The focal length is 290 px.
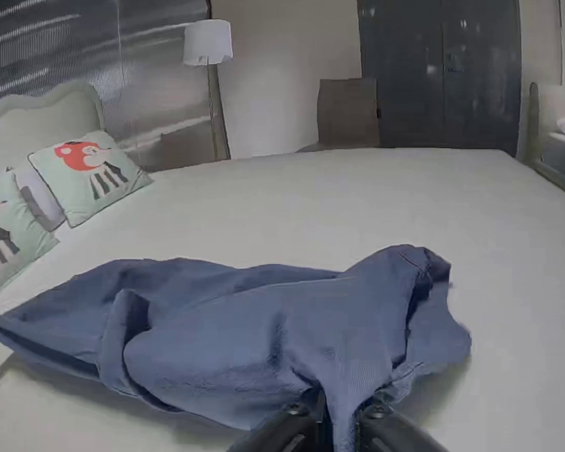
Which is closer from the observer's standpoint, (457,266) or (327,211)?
(457,266)

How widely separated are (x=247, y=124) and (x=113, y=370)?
2.774 metres

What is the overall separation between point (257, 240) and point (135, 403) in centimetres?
31.2

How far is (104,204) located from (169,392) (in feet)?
3.463

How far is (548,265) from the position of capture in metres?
0.268

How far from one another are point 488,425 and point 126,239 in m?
0.715

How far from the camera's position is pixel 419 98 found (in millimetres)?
2225

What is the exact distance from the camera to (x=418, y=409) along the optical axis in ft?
0.539

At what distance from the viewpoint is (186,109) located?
7.682ft

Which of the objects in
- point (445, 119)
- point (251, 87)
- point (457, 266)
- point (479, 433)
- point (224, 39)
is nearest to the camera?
point (479, 433)

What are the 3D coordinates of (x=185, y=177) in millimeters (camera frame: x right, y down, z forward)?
(-390, -199, 1136)

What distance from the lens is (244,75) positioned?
2.565 m

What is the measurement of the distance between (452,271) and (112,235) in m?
0.741

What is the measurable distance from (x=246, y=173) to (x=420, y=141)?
6.699 ft

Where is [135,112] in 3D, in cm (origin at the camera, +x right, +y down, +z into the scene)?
(-104.4, -79.6, 182.3)

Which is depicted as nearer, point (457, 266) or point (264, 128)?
point (457, 266)

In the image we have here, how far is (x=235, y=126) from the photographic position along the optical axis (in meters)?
2.765

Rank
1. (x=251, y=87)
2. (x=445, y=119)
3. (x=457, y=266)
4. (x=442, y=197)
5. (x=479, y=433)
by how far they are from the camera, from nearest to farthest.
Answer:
(x=479, y=433), (x=457, y=266), (x=442, y=197), (x=445, y=119), (x=251, y=87)

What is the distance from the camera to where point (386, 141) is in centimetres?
247.6

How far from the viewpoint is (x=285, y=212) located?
0.574 metres

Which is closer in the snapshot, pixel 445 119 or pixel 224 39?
pixel 224 39

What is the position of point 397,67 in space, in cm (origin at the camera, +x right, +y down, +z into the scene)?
(90.8, -141.1, 218.0)

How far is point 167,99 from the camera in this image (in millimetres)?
2113
